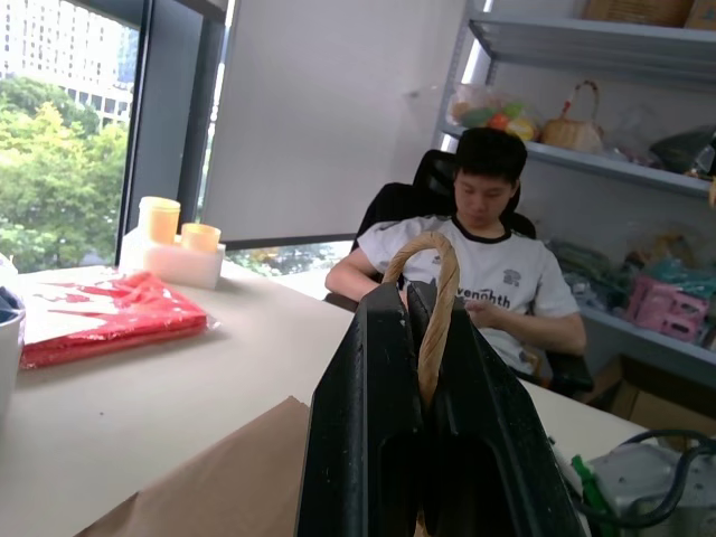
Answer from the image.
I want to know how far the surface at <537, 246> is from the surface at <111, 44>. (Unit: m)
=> Approximately 1.131 m.
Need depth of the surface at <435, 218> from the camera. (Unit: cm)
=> 119.9 cm, roughly.
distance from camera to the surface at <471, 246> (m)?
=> Estimated at 1.127 m.
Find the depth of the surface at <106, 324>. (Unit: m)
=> About 0.471 m.
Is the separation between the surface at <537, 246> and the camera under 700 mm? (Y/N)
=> N
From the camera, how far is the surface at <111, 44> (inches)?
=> The depth is 38.5 in.
